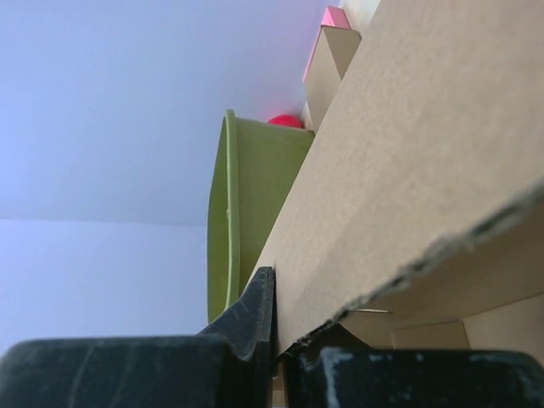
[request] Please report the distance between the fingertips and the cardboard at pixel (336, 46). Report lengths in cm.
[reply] 39.6
